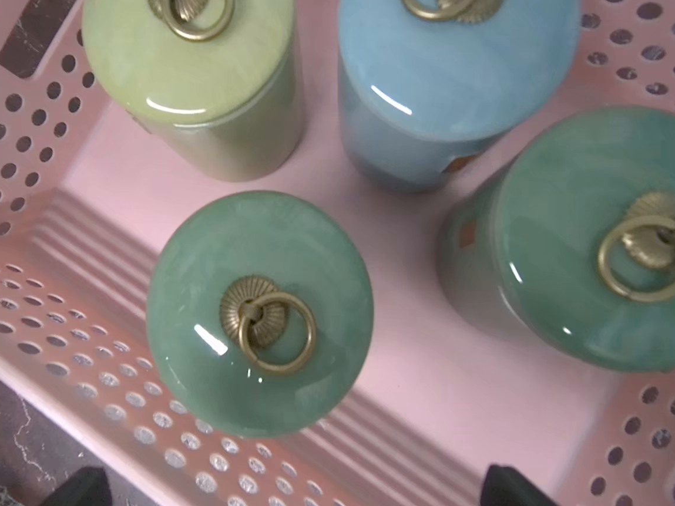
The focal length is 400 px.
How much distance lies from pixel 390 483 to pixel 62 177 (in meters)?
0.24

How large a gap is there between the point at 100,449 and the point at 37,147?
0.500 ft

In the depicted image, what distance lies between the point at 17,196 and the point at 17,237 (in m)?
0.03

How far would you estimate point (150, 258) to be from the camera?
8.58 inches

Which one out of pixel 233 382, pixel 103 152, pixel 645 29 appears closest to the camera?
pixel 233 382

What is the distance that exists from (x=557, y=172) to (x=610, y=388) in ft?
0.45

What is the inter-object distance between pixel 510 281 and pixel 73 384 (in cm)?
16.6

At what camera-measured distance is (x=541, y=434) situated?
213 mm

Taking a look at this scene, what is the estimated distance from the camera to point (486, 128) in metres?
0.14

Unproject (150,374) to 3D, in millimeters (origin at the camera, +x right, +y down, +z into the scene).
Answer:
(-94, 57, 189)

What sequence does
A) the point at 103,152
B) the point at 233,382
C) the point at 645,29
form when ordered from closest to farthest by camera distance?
the point at 233,382
the point at 645,29
the point at 103,152

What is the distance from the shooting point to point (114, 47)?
13.3 cm

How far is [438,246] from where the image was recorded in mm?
213

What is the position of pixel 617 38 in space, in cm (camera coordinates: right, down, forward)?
(12.4, -9.0, 19.5)

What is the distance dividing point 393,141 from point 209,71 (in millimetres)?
71

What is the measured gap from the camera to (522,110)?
0.452 ft

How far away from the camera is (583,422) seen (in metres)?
0.21

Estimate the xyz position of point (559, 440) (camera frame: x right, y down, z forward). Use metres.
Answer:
(0.111, 0.089, 0.213)

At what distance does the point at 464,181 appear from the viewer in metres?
0.22

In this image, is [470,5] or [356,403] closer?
[470,5]

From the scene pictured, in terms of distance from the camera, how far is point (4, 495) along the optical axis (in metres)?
0.21

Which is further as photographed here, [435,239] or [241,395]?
[435,239]

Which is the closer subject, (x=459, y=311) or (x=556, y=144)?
(x=556, y=144)
